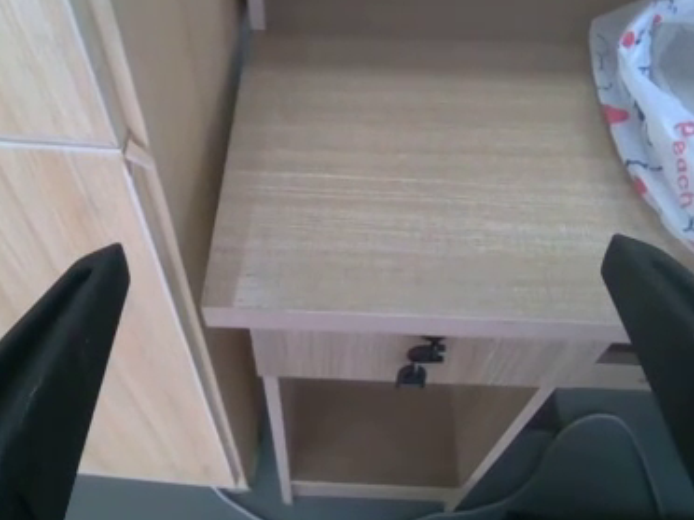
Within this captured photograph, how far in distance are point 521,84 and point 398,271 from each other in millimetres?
251

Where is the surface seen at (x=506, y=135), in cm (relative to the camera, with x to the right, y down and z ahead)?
(13.6, -10.7, 55.6)

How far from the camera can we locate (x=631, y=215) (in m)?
0.511

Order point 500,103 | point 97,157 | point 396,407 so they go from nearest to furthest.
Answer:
point 97,157, point 500,103, point 396,407

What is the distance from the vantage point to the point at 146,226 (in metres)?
0.426

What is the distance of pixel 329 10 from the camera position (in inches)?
25.61

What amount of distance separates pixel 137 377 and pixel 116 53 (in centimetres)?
39.2

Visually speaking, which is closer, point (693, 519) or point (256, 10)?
point (256, 10)

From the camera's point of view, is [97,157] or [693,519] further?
[693,519]

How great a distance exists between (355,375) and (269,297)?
0.142 metres

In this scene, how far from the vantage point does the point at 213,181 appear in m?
0.562

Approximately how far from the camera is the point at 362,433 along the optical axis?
38.75 inches

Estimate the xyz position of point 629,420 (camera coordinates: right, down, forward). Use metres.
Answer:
(0.509, 0.293, 1.154)

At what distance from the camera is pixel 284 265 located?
1.502ft

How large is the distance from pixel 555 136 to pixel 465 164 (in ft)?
0.297

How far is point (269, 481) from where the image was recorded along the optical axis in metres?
1.042

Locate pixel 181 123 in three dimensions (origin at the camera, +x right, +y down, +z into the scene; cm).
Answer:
(-12.2, -9.9, 45.4)

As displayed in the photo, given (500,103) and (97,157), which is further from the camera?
(500,103)

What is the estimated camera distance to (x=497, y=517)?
3.398 ft

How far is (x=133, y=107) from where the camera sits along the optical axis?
365mm

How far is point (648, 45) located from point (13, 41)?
1.681 ft

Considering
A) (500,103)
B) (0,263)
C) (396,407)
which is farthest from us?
(396,407)

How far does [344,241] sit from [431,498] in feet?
2.291
